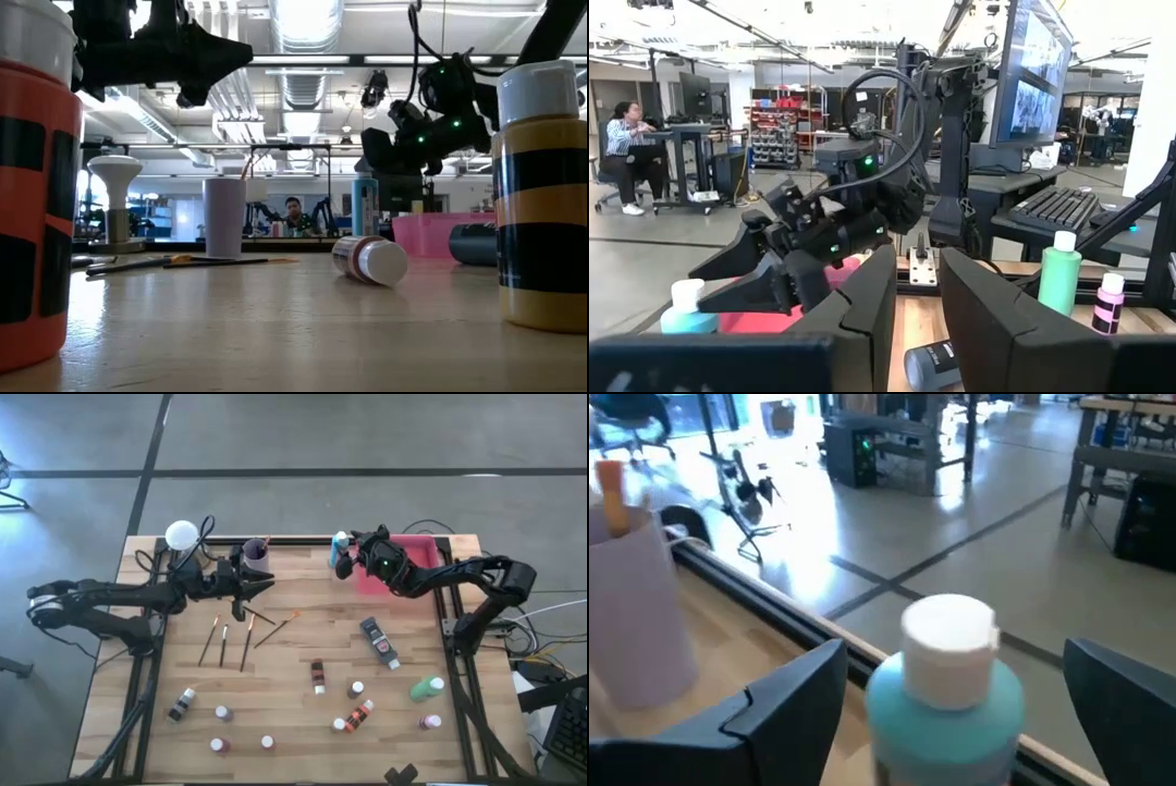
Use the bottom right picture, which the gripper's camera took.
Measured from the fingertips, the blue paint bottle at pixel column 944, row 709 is 1.5 cm away.
